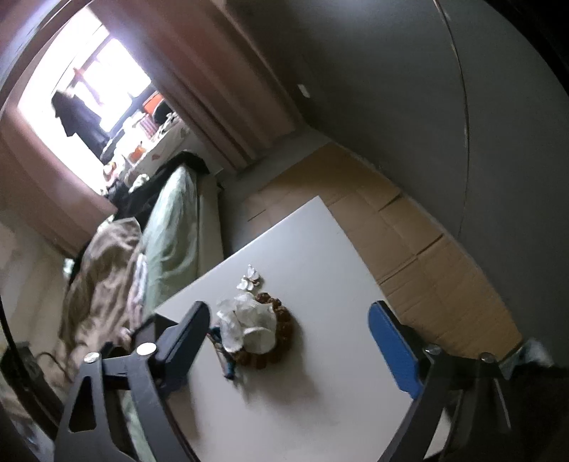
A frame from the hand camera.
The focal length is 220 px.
### In this picture, how far from the camera is the spot at pixel (x=376, y=125), in centimetres?
Somewhere near 64 centimeters.

### Find the distance between the spot at pixel (x=355, y=193) and the camera. Answer in centimetres.
Approximately 91 centimeters.

### Give me the range from the camera to the spot at pixel (x=392, y=397). Answer in centimetres.
14 centimeters, roughly.

### Does the spot at pixel (x=113, y=331) appear closer to the camera than the spot at pixel (x=388, y=336) in this picture? Yes or no?
No.

### Which is at less depth: the spot at pixel (x=368, y=204) or the spot at pixel (x=245, y=368)?
It looks like the spot at pixel (x=245, y=368) is nearer.

